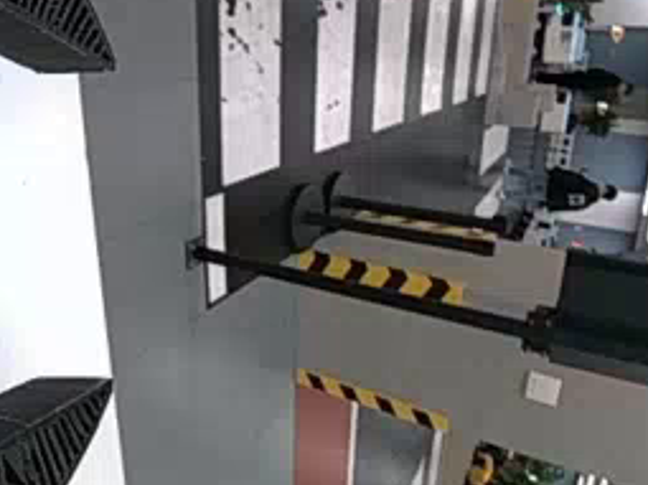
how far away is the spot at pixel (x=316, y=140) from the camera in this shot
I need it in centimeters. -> 261.0 centimeters
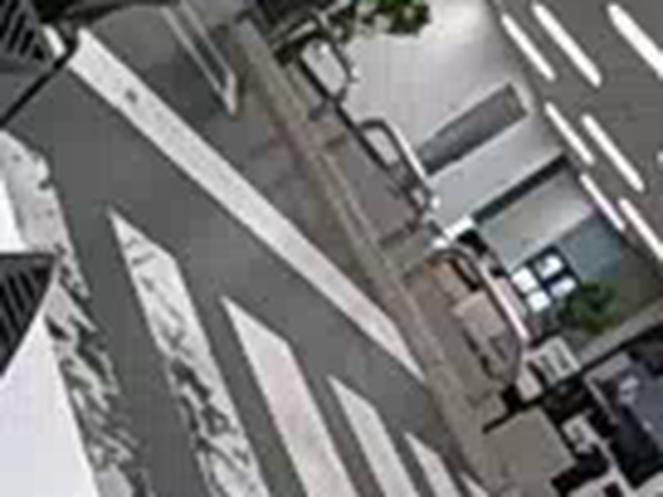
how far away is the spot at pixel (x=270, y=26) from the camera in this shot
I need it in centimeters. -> 747.3 centimeters
